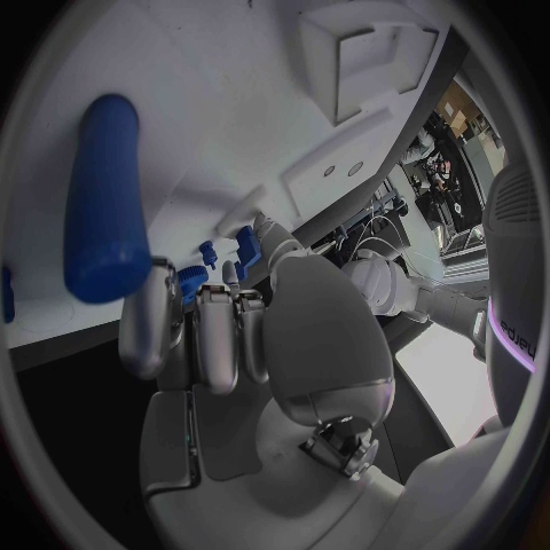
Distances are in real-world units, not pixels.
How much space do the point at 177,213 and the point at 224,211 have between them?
39 mm

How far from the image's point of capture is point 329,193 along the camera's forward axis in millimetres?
187

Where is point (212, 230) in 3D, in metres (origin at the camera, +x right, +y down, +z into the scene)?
(-0.051, -0.030, 0.126)

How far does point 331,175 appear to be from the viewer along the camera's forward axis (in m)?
0.139

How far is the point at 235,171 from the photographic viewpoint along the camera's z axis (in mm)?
84

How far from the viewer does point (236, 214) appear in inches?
4.71

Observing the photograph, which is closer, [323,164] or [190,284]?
[323,164]

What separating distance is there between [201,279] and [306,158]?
150mm

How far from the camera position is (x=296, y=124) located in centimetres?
7.4

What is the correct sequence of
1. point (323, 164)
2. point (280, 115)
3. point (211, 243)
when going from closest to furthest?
1. point (280, 115)
2. point (323, 164)
3. point (211, 243)

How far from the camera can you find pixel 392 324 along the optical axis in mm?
2580

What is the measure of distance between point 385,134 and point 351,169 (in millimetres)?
51

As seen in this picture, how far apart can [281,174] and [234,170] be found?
45 mm

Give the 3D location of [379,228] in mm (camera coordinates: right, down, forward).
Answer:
(1044, -352, 1250)

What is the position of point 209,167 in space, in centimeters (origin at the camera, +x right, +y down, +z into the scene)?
(-3.2, -4.4, 6.9)

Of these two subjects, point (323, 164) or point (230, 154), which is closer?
point (230, 154)

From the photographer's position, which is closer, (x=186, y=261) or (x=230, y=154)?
(x=230, y=154)

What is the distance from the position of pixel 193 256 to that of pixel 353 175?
8.11 inches

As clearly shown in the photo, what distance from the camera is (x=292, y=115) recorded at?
0.219 ft

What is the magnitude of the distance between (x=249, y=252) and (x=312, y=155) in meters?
0.084

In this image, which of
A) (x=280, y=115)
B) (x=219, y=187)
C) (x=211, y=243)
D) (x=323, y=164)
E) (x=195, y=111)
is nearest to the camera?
(x=195, y=111)

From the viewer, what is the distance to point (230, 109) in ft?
0.149

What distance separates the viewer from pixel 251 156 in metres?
0.080
